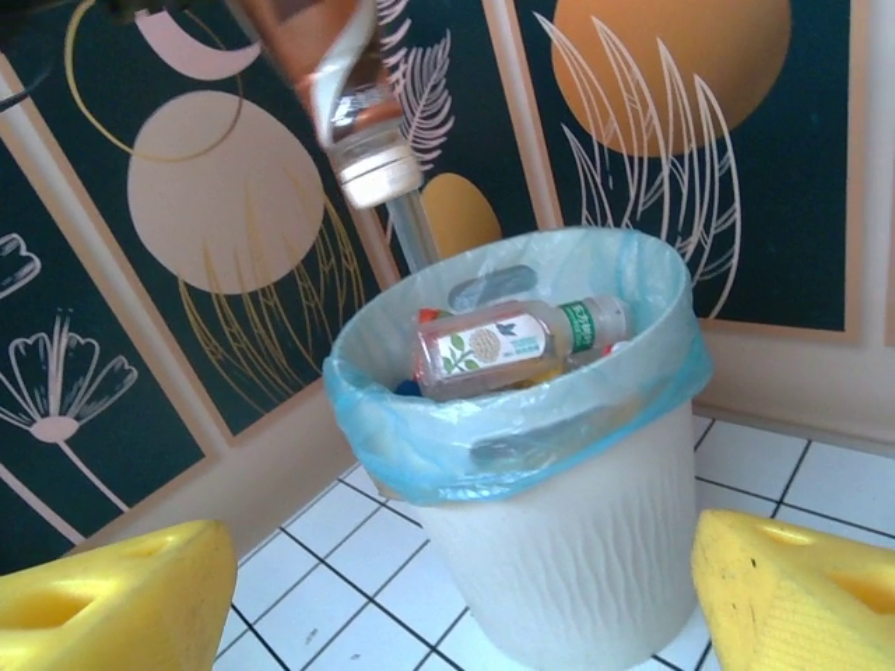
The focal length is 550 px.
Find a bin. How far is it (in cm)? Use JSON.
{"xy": [551, 489], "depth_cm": 32.8}
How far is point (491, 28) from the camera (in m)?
0.64
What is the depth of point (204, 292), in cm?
70.7
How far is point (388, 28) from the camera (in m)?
0.74
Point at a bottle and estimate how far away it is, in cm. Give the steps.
Location: (511, 343)
Edge pixels: (417, 368), (631, 314)
Size in pixels = √((631 − 417)² + (368 − 314)²) = 221 px
True size ≈ 17.2 cm
Depth = focal length × true size / size in pixels = 550 × 17.2 / 221 = 42.8 cm
